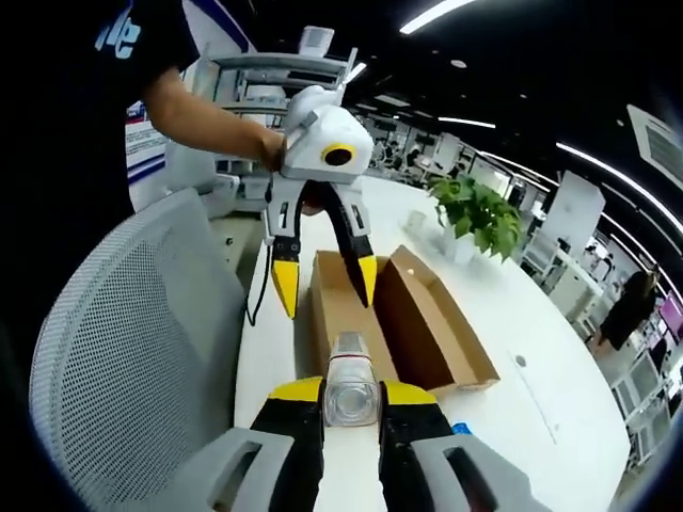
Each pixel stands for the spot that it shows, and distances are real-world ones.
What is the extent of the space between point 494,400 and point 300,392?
0.42 m

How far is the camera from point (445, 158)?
5.07 meters

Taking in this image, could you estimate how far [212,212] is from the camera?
1.31 metres

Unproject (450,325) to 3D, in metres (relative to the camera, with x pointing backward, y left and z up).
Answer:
(-0.445, -0.214, -0.111)

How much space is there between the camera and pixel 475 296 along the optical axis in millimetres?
602

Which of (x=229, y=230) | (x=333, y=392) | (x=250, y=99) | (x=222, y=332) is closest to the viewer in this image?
(x=333, y=392)

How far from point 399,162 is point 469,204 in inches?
221.66

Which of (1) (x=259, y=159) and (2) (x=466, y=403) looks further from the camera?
(2) (x=466, y=403)

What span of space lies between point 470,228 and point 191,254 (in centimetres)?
70.5

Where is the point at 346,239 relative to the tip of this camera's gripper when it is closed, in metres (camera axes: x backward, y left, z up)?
(-0.091, 0.016, 0.089)

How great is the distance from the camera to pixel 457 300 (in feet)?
1.83

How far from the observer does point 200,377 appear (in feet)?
0.72

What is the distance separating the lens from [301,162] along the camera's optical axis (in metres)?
0.17

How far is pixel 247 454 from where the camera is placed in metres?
0.04

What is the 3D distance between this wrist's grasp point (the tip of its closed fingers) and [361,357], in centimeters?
0.8

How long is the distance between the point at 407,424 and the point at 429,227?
102.3cm

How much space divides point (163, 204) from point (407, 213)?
103.0 centimetres

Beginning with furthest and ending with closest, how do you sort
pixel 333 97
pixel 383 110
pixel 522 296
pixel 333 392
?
pixel 383 110
pixel 522 296
pixel 333 97
pixel 333 392

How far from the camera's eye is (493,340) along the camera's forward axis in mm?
458

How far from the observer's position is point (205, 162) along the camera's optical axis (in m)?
1.34

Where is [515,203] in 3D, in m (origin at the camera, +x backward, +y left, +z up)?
(-4.447, -4.193, 1.811)

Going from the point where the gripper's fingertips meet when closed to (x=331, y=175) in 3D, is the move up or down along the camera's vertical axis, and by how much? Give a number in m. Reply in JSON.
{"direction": "up", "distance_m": 0.147}

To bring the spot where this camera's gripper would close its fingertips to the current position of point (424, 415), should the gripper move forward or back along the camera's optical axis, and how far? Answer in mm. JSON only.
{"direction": "back", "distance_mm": 58}

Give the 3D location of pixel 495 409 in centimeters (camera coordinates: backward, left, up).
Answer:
(-30.2, -26.8, -25.1)

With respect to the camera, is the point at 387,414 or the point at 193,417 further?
the point at 193,417

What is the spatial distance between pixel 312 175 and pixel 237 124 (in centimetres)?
14.2

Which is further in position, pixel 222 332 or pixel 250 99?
pixel 250 99
